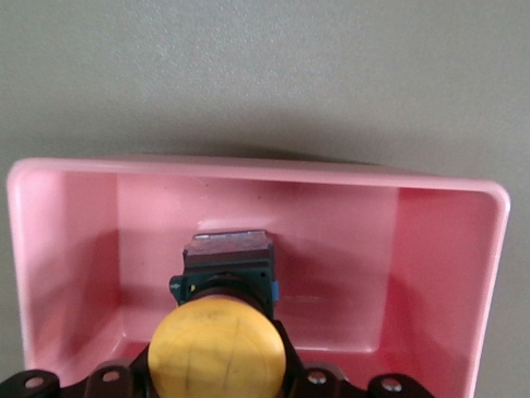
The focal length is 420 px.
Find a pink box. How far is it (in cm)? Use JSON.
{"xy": [389, 252], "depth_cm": 19.7}
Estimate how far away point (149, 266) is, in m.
0.199
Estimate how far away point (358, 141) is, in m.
0.188
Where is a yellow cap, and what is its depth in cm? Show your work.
Location: (216, 359)
Edge pixels: (149, 361), (284, 361)
Span in the image = 284 − 149 = 135 px
Real span ≈ 3.8 cm
Depth = focal length × real span / span in the image = 420 × 3.8 / 135 = 11.8 cm
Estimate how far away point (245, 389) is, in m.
0.116
